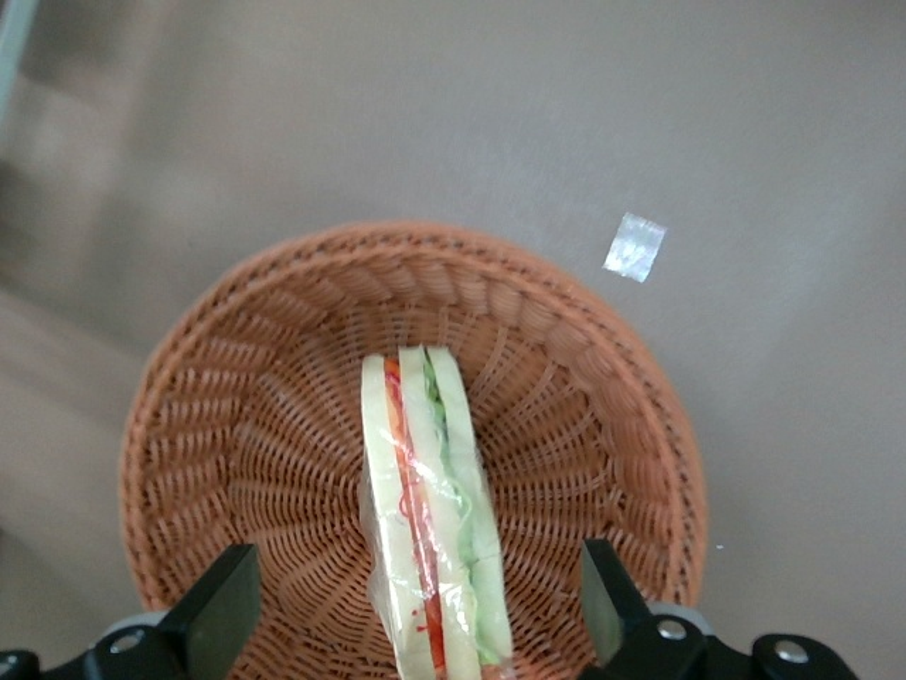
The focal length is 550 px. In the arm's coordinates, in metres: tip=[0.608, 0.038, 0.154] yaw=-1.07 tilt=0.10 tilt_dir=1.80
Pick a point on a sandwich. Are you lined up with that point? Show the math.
Sandwich: pixel (425, 509)
Going straight down, the gripper lands at: (449, 432)
Gap right in the image ≈ -0.008 m
Gap up in the image ≈ -0.027 m
Image right, in the arm's axes = (cos(yaw), sin(yaw)) = (cos(-1.07), sin(-1.07)) = (0.480, -0.877)
Image up, in the arm's axes = (-sin(yaw), cos(yaw)) = (0.877, 0.480)
Move = gap right × image right + gap up × image up = -0.008 × (0.480, -0.877) + (-0.027) × (0.877, 0.480) = (-0.028, -0.006) m
Target = tip + move = (0.608, 0.038) + (-0.028, -0.006) = (0.580, 0.032) m
Distance to move = √((-0.028)² + (-0.006)²) = 0.029 m
Lined up (within 0.02 m)? 0.029 ≥ 0.02, so no
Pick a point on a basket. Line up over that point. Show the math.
Basket: pixel (256, 425)
Going straight down, the gripper lands at: (449, 432)
Gap right in the image ≈ -0.117 m
Gap up in the image ≈ -0.014 m
Image right, in the arm's axes = (cos(yaw), sin(yaw)) = (cos(-1.07), sin(-1.07)) = (0.480, -0.877)
Image up, in the arm's axes = (-sin(yaw), cos(yaw)) = (0.877, 0.480)
Move = gap right × image right + gap up × image up = -0.117 × (0.480, -0.877) + (-0.014) × (0.877, 0.480) = (-0.068, 0.096) m
Target = tip + move = (0.608, 0.038) + (-0.068, 0.096) = (0.540, 0.134) m
Distance to move = √((-0.068)² + 0.096²) = 0.118 m
Lined up before moving (within 0.02 m)? 0.118 ≥ 0.02, so no
